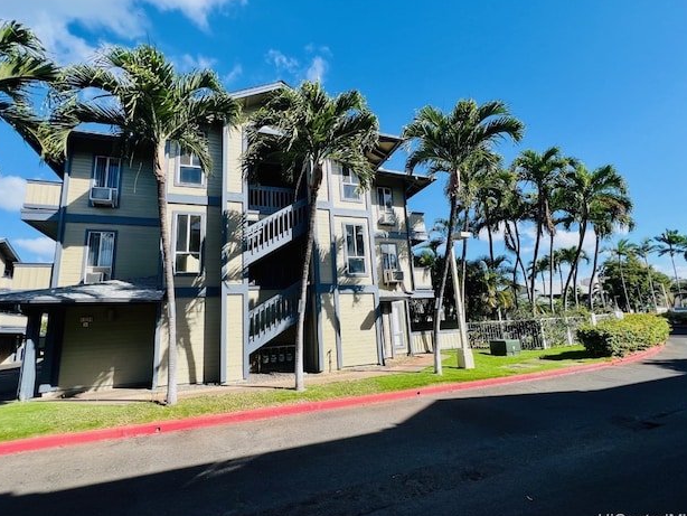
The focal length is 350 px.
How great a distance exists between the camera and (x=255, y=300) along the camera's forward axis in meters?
15.0

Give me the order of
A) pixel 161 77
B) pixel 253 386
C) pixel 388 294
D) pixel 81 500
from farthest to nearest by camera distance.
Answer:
1. pixel 388 294
2. pixel 253 386
3. pixel 161 77
4. pixel 81 500

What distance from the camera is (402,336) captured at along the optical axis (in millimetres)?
19278

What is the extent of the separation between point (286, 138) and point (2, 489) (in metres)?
9.47

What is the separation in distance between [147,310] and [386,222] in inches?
472

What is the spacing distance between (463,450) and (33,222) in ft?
54.1

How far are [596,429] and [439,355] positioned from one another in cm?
593

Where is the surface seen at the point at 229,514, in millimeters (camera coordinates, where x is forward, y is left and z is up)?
(3976, 1294, -2911)

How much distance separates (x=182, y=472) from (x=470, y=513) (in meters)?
4.06

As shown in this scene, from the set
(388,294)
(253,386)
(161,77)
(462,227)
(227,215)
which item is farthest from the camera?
(462,227)

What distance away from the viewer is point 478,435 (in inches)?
259

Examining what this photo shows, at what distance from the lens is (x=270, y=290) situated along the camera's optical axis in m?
15.4

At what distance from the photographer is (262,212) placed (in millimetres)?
15375

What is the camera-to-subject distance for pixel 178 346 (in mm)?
12835

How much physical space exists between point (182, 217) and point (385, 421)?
10.7 meters

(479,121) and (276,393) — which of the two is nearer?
(276,393)

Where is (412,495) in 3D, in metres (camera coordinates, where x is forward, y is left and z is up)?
(4.32, -0.85, -2.93)

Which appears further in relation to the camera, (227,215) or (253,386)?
(227,215)

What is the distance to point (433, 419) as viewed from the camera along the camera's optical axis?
7.69 m

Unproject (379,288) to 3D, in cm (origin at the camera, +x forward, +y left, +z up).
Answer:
(1826, -188, -157)

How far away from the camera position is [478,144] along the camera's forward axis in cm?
1273

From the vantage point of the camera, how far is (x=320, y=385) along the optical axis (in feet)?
35.7

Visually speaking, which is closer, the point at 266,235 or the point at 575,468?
the point at 575,468
